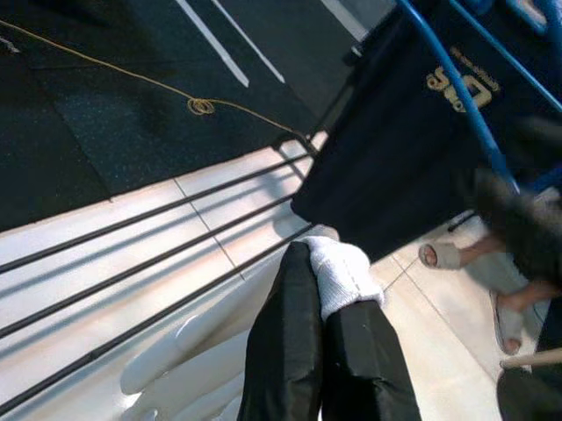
the spot at (32,301) depth from viewpoint: 69.4 cm.
more remote of the spot at (485,349) and the spot at (48,49): The spot at (485,349).
distant one of the spot at (197,153), the spot at (114,198): The spot at (197,153).
farthest of the spot at (408,271) and the spot at (110,184): The spot at (408,271).
the spot at (114,198) to the spot at (110,184) dist: 3.9 cm.
estimated 3D distance, the spot at (408,271) to the spot at (48,49): 138.6 cm.
